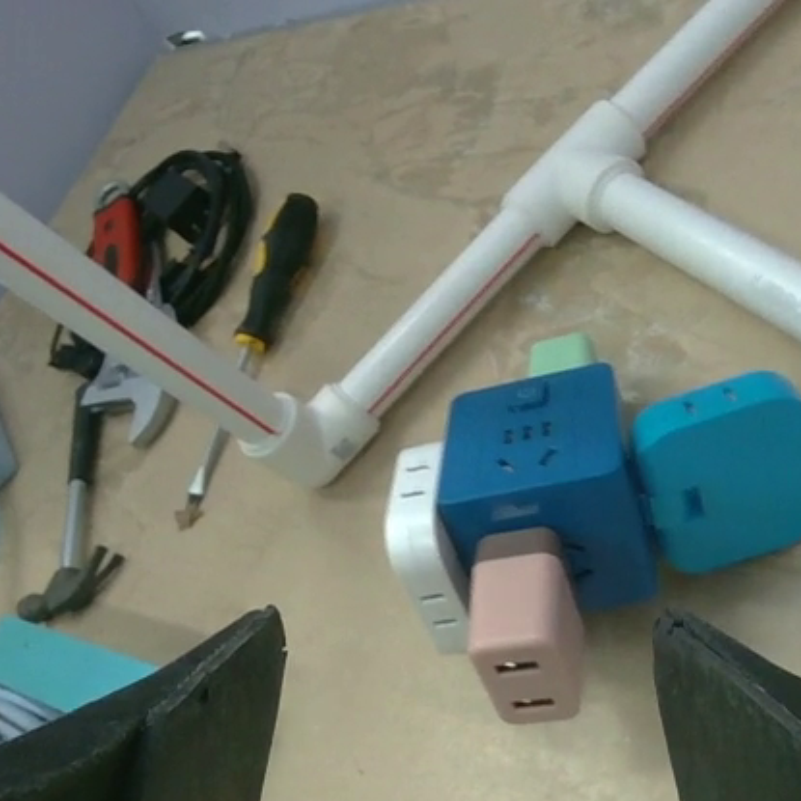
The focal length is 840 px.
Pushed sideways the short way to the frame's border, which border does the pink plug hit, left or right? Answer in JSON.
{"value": "right"}
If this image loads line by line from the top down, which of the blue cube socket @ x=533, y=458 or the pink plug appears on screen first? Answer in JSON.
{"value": "the blue cube socket"}
